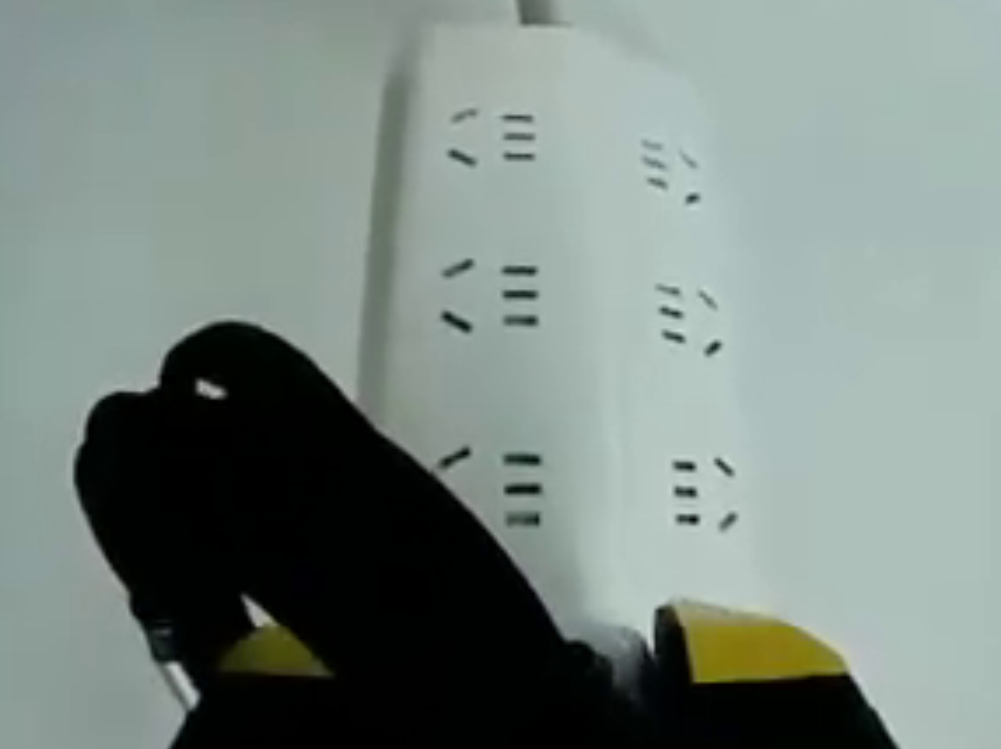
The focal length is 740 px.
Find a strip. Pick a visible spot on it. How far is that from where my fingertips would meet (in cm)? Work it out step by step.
Where the fingertips would meet: pixel (597, 584), depth ≈ 12.8 cm
Strip: pixel (561, 327), depth ≈ 17.0 cm
Ahead = object depth - fingertip depth = 17.0 - 12.8 = 4.2 cm
Right of the fingertips ≈ -0.5 cm
Down from the fingertips ≈ -4.5 cm
Distance = √(ahead² + right² + down²) = √(4.2² + (-0.5)² + (-4.5)²) = 6.2 cm
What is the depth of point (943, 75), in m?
0.33
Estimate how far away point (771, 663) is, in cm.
8.5
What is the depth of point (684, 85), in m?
0.23
